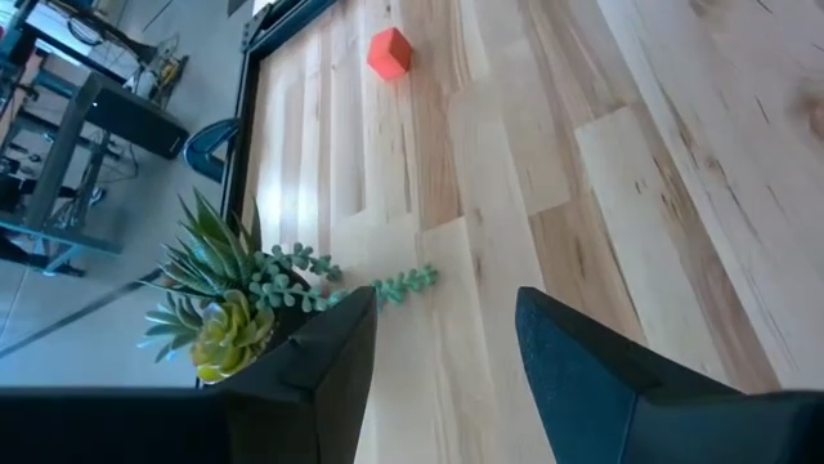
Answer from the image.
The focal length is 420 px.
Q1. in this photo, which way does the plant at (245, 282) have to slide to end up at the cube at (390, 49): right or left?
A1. Right.

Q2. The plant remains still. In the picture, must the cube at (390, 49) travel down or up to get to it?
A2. Down.

